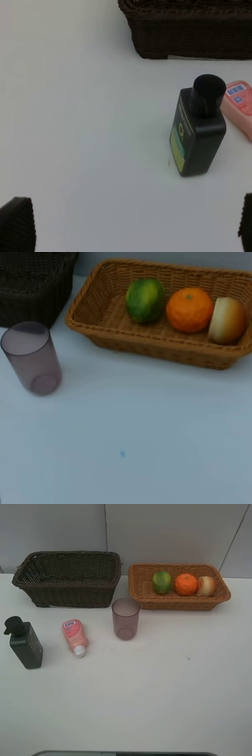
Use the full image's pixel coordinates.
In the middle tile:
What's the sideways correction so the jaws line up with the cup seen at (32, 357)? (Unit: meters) 0.105 to the left
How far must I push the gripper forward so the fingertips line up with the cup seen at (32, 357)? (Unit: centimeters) 30.6
